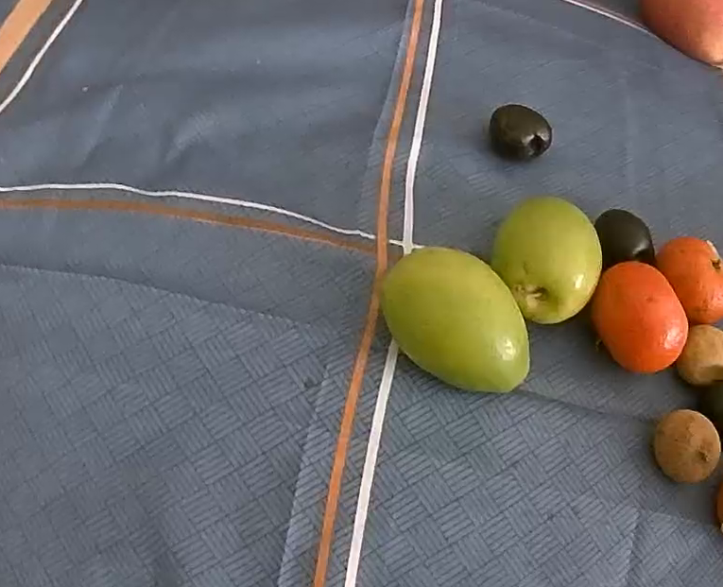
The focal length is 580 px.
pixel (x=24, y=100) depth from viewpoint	9.2 inches
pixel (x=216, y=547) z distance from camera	6.1 inches
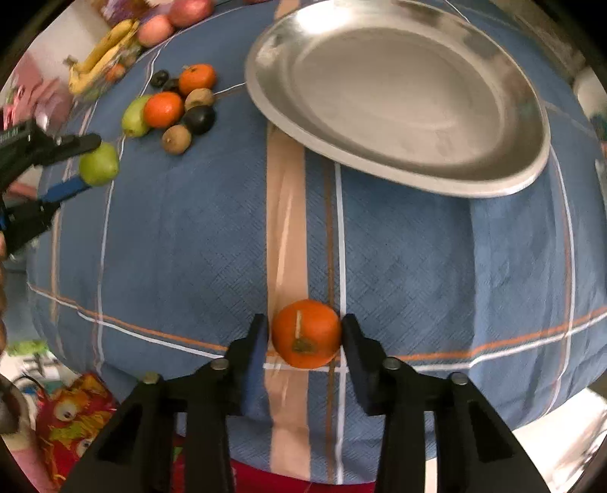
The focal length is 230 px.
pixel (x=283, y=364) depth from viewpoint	4.9 inches
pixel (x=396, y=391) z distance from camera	2.5 inches
